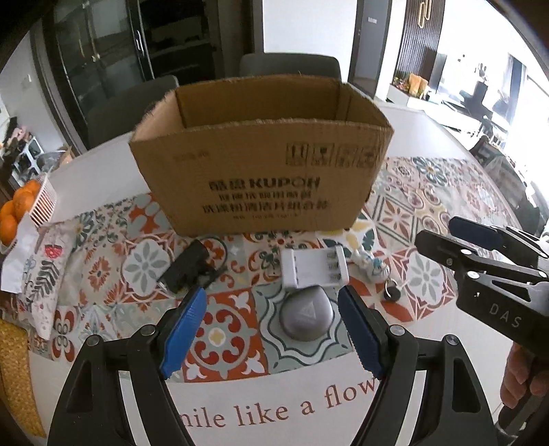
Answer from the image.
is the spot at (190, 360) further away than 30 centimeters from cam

No.

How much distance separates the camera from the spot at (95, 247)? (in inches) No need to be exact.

10 inches.

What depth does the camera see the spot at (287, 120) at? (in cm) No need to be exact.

14 centimeters.

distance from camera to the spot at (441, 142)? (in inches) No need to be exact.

17 inches.

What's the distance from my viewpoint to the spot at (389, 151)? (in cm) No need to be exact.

38 centimeters.

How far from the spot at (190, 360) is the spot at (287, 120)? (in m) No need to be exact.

0.25 meters.

